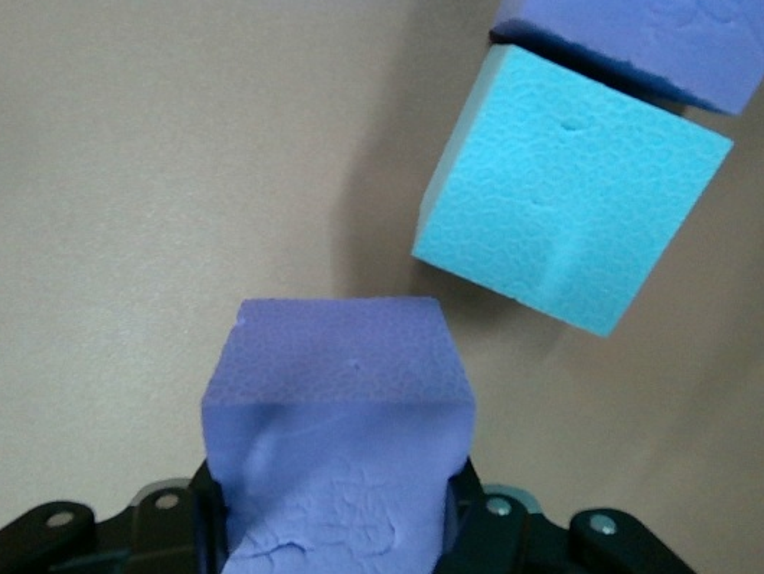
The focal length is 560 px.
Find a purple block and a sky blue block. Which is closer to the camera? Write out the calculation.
Purple block: at (339, 405), depth ≈ 12.3 cm
Sky blue block: at (567, 180), depth ≈ 14.3 cm
Depths: 12.3 < 14.3
Answer: purple block
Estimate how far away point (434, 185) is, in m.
0.176
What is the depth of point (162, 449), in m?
0.253
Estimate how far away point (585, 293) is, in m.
0.153
